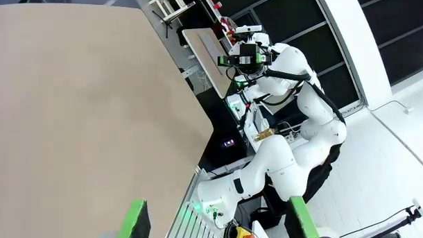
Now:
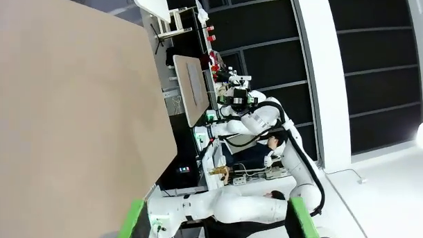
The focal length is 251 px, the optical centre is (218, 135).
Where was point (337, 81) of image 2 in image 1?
[356, 14]
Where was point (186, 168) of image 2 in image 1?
[231, 141]
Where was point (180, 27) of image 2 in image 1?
[183, 4]
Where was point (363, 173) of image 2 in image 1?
[407, 102]
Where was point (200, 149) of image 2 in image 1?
[239, 118]
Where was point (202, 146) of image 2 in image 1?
[240, 115]
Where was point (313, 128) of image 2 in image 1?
[347, 68]
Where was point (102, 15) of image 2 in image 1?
[81, 7]
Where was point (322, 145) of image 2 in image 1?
[360, 82]
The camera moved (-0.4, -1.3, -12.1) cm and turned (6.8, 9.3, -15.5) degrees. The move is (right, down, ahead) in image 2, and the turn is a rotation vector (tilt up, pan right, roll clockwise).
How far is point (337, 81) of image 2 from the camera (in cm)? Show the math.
In image 1: (356, 14)
Lens distortion: too large to triangulate
Depth by eye ≈ 456.2 cm
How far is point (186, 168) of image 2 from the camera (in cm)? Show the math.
In image 1: (231, 141)
Lens distortion: small
Without the rotation = (231, 141) rotated by (-6.8, -9.3, 15.5) degrees = (184, 169)
Disparity in x = 184 - 186 = -2 px, too small to triangulate
Depth by eye ≈ 308.2 cm
